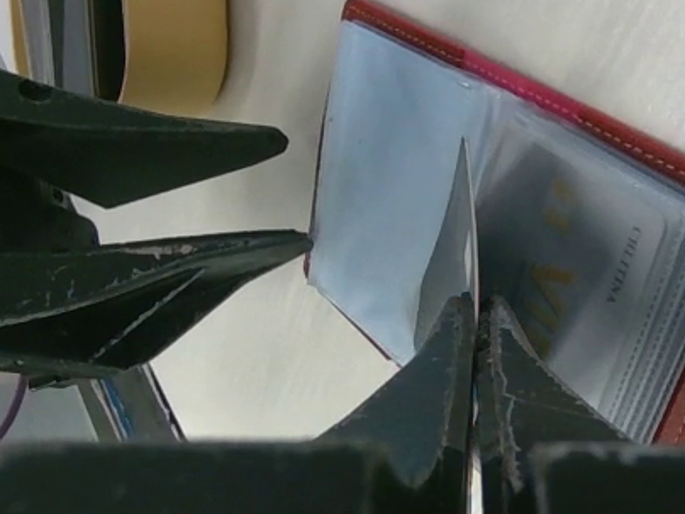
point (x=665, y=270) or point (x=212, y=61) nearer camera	point (x=665, y=270)
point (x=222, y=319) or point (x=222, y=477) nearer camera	point (x=222, y=477)
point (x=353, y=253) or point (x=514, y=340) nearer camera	point (x=514, y=340)
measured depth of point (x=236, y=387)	356mm
